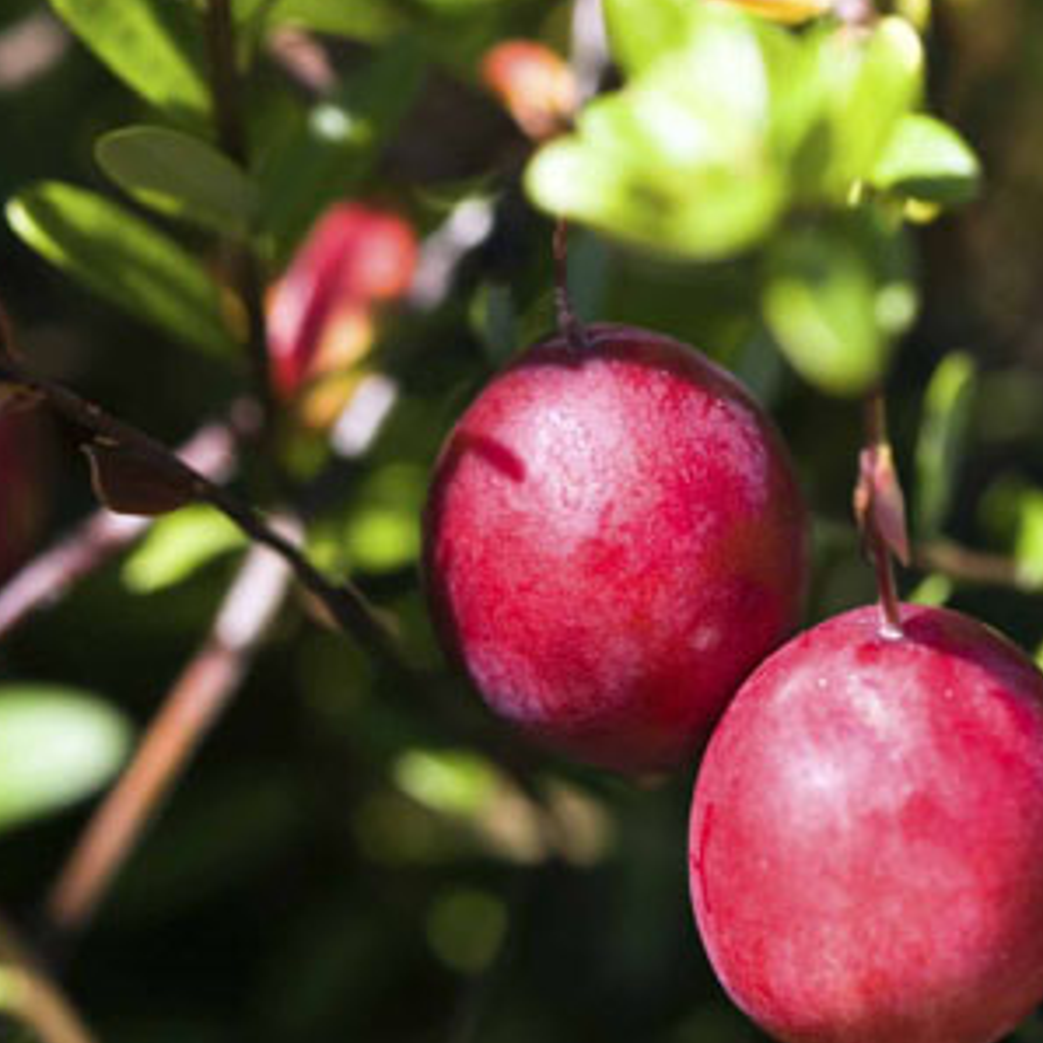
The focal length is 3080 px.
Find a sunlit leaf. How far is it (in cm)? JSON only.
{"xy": [124, 260], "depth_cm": 13.0}
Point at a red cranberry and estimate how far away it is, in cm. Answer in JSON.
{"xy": [894, 841], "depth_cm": 11.0}
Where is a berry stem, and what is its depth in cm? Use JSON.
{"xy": [880, 505], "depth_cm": 11.4}
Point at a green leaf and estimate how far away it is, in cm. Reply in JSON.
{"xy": [673, 152], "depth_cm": 9.8}
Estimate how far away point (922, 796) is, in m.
0.110
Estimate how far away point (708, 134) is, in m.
0.098
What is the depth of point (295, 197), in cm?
12.9
